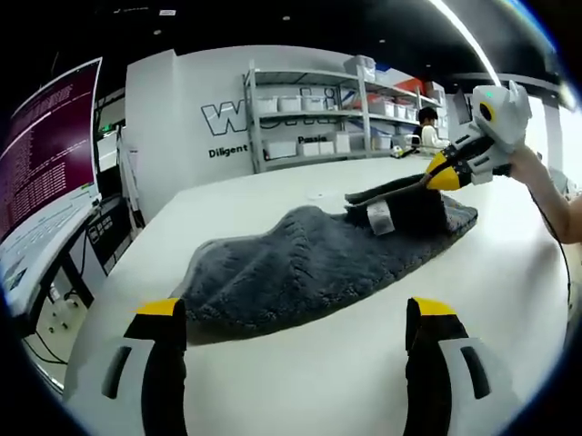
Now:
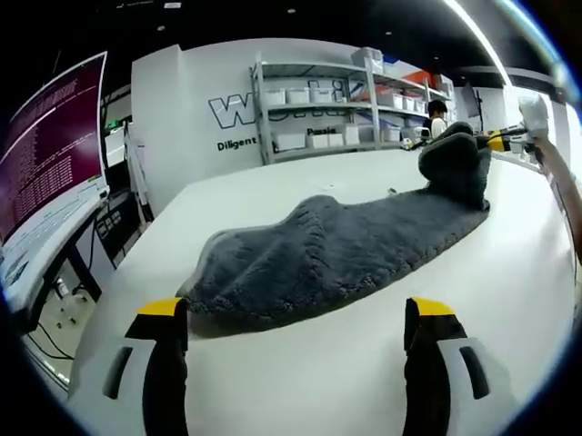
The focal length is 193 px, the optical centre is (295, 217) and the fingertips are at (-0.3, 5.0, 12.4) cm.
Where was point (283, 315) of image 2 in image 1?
[267, 324]
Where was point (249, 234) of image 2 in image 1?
[238, 244]
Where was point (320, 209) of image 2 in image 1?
[306, 219]
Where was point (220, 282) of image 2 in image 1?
[208, 291]
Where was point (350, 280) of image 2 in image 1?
[333, 290]
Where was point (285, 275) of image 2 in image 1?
[270, 285]
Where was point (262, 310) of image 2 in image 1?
[247, 318]
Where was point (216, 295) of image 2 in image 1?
[204, 304]
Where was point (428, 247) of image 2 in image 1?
[413, 256]
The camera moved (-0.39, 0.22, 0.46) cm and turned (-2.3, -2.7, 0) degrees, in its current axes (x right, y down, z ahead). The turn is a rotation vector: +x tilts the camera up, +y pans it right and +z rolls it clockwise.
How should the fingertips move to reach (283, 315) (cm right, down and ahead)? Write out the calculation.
In image 1: (267, 324)
Lens distortion: too large to triangulate
Depth by eye ≈ 13.5 cm
Right of the camera ≈ -0.9 cm
Down from the camera ≈ 7.6 cm
From the fingertips = (right, down, depth) - fingertips = (-0.9, 7.6, 13.5) - (-0.3, 5.0, 12.4) = (-0.6, 2.6, 1.1) cm
Between the fingers? no
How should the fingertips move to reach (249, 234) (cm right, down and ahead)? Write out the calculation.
In image 1: (238, 244)
Lens distortion: small
With the camera's turn undone = (238, 244) rotated by (2.3, 2.7, 0) degrees = (248, 236)
Parallax in y = 236 - 234 = 2 px, too small to triangulate
Depth by eye ≈ 23.5 cm
Right of the camera = (x - centre x) × depth / focal length = (249 - 295) × 23.5 / 193 = -5.6 cm
Down from the camera = (y - centre y) × depth / focal length = (234 - 217) × 23.5 / 193 = 2.1 cm
From the fingertips = (right, down, depth) - fingertips = (-5.6, 2.1, 23.5) - (-0.3, 5.0, 12.4) = (-5.3, -2.9, 11.1) cm
Between the fingers? no
